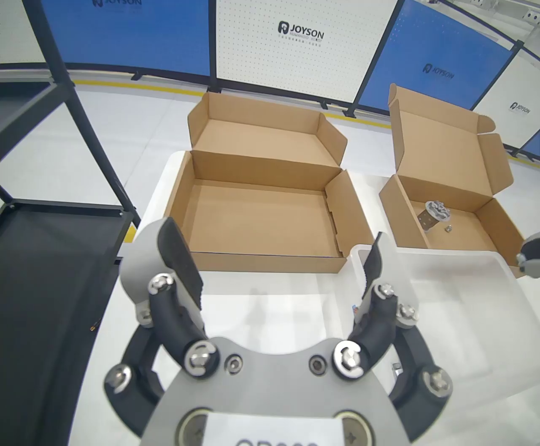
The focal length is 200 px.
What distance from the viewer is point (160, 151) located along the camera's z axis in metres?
1.344

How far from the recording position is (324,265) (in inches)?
12.61

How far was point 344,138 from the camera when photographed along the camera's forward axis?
44.7 cm

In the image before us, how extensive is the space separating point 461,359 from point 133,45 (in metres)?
2.506

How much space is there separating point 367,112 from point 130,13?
2321 millimetres

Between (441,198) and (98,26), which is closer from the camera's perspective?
(441,198)

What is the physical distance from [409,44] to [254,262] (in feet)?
7.791

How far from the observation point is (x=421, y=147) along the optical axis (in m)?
0.492

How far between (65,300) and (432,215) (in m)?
0.801

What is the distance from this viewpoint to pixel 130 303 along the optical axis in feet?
0.896

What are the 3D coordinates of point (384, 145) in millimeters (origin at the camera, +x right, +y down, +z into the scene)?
(1099, -749, 1886)

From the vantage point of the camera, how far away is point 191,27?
148.4 centimetres

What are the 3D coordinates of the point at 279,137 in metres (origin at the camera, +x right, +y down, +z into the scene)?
(0.028, -0.230, 0.528)

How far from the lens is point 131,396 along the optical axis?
0.063m

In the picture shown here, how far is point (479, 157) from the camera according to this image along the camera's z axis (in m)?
0.525

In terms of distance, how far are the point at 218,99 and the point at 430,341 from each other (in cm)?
68.5

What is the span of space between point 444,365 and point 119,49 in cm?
255.2

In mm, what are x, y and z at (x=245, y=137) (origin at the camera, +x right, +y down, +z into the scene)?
(-56, -212, 487)

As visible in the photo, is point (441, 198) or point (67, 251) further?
point (441, 198)

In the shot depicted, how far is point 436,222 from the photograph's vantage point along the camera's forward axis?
430mm

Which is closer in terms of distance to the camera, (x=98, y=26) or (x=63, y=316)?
(x=63, y=316)

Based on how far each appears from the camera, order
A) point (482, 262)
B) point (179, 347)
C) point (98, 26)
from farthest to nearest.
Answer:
1. point (98, 26)
2. point (482, 262)
3. point (179, 347)

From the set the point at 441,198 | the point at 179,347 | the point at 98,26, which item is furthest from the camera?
the point at 98,26
